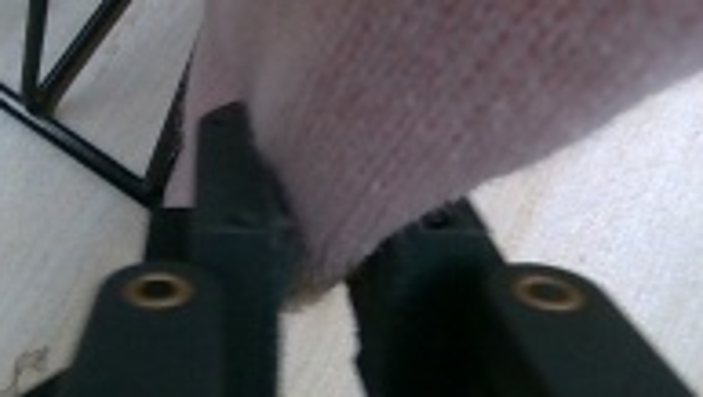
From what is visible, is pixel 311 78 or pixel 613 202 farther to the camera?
pixel 613 202

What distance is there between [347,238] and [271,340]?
14 millimetres

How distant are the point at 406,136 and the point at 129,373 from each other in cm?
3.4

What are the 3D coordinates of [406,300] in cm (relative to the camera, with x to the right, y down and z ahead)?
(0.5, 1.0, 8.3)

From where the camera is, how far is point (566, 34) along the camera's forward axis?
6.6 centimetres

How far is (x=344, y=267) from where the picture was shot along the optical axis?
90mm

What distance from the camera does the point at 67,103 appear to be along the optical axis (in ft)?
0.544

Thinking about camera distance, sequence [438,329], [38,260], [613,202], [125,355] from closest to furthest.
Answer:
1. [125,355]
2. [438,329]
3. [38,260]
4. [613,202]

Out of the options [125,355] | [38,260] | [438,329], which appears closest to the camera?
[125,355]

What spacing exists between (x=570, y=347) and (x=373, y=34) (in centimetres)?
3.2

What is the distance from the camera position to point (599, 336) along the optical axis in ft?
0.235

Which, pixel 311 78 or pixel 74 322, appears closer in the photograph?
pixel 311 78

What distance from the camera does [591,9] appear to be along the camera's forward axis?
0.064 metres

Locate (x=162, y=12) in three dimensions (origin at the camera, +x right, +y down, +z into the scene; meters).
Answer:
(-0.043, -0.042, 0.171)

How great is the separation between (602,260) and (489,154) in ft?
0.381

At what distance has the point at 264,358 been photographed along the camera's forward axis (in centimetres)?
8.2

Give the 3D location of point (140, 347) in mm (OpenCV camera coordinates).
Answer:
(-18, 12, 65)

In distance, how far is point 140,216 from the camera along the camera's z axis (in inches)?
6.55

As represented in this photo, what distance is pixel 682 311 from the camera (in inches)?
7.27

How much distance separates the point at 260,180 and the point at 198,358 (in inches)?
1.05

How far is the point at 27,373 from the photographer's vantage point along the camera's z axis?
160 millimetres
